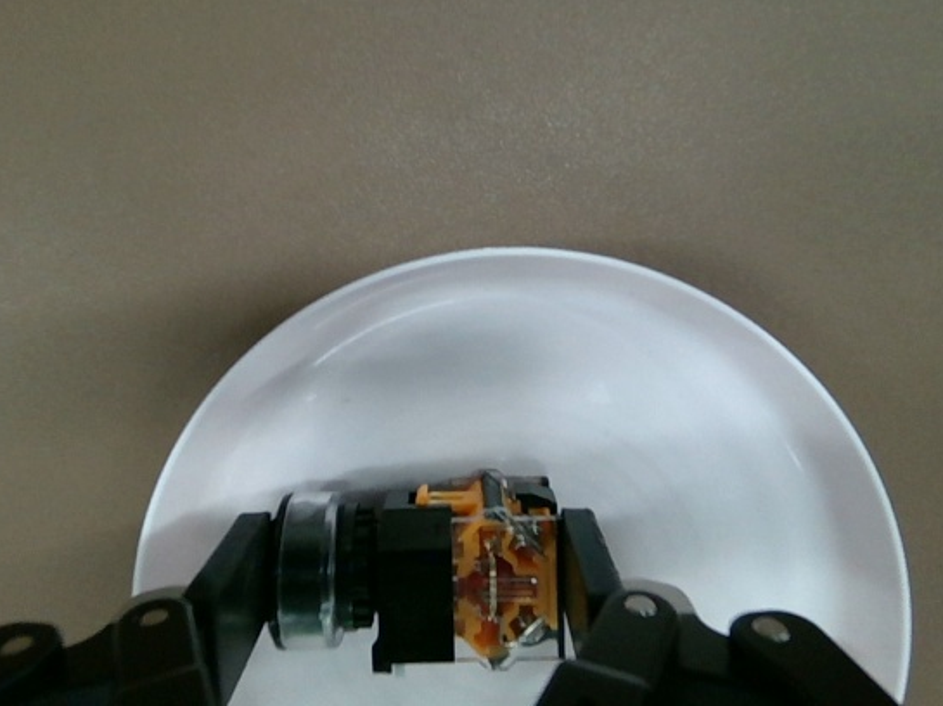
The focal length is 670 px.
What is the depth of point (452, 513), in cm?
15.4
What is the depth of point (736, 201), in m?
0.170
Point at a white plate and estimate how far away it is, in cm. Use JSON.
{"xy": [587, 369], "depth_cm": 17.0}
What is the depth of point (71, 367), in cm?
17.6
